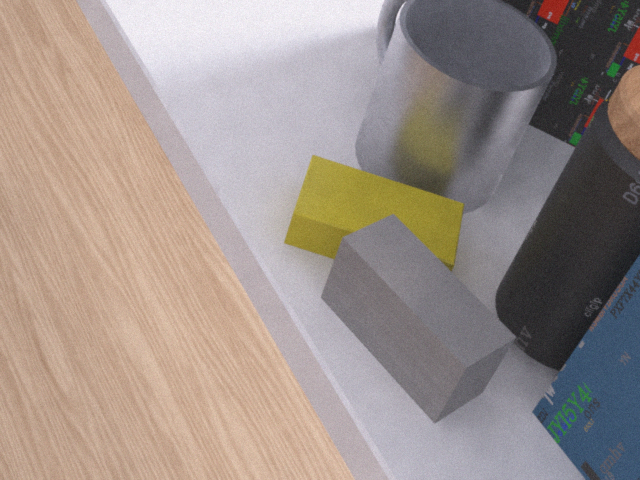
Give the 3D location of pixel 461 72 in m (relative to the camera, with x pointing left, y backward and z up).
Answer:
(-0.078, -0.577, 0.093)

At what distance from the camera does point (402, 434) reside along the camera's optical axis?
0.450m

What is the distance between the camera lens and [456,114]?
1.643 feet

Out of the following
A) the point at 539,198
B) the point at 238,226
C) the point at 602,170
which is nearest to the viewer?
the point at 602,170

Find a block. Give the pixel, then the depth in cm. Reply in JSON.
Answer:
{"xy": [415, 317], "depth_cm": 44.2}

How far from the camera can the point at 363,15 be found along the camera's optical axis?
0.658 m

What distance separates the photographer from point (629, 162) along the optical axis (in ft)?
1.345

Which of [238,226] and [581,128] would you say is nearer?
[238,226]

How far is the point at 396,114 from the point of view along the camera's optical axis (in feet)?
1.708

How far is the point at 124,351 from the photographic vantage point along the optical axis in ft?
4.738

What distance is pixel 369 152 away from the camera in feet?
1.802

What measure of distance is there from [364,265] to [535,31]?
0.168 m

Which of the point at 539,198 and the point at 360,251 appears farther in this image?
the point at 539,198

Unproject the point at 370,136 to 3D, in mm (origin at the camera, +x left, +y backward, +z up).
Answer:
(-26, -546, 54)

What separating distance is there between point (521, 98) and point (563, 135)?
125mm

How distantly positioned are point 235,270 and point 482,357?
14.7 centimetres

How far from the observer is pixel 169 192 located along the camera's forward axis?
1669mm

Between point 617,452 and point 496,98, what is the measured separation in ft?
0.560
